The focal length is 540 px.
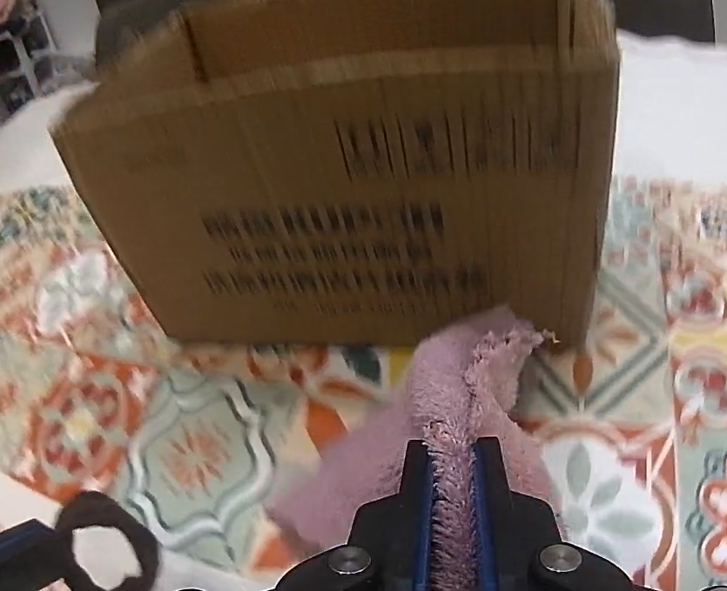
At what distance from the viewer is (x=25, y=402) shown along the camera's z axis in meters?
0.31

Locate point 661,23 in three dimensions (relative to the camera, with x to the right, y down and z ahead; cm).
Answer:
(34.7, -34.1, 52.0)

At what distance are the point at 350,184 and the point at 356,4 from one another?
0.491 feet

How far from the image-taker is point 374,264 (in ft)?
0.74

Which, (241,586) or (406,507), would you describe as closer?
(406,507)

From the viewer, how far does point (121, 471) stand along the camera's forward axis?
261 mm

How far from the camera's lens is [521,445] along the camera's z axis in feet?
0.41

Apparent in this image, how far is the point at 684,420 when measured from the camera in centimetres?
21.1

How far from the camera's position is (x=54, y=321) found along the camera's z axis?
364 mm

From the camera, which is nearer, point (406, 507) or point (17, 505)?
point (406, 507)

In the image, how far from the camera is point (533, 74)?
15.1 cm

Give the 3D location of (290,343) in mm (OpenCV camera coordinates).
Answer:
(-40, 25, 288)

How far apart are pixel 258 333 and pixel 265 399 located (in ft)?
0.12

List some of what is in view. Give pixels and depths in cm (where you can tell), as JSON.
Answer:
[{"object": "hair tie", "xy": [110, 551]}, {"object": "mauve towel", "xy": [461, 403], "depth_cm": 13.3}]

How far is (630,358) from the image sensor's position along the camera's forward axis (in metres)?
0.24

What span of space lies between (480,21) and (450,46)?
0.02 metres

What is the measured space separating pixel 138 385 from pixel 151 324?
0.05 meters

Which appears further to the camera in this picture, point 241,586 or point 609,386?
point 609,386
